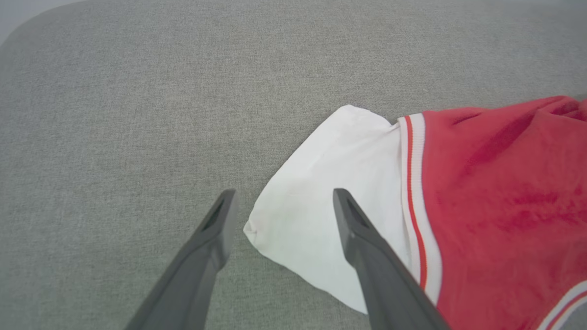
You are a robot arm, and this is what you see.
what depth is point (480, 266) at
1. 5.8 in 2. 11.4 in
1. 5.8 in

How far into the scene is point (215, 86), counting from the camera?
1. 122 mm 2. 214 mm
2. 214 mm

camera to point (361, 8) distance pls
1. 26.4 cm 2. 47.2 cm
1. 26.4 cm

